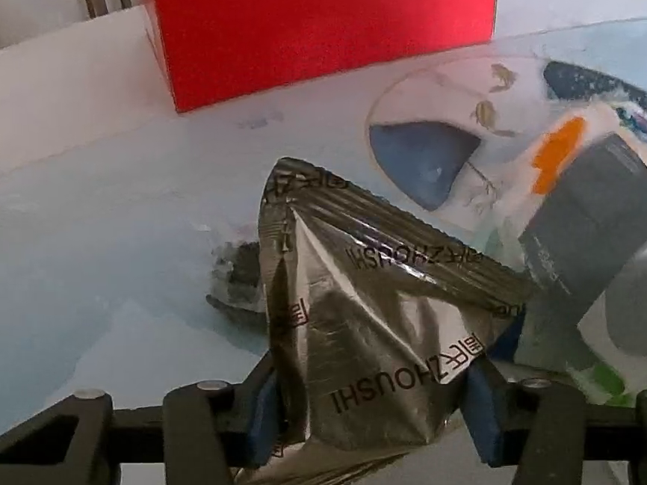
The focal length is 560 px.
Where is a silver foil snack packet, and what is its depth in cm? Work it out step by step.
Location: (381, 308)
Endpoints: (270, 480), (410, 215)
Apparent size = sqrt((410 - 270)^2 + (480 - 215)^2) = 300 px
True size ≈ 7.1 cm
Depth = focal length * true size / apparent size = 560 * 7.1 / 300 = 13.3 cm
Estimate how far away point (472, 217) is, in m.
0.291
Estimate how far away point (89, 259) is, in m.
0.269
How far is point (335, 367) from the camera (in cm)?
12.1
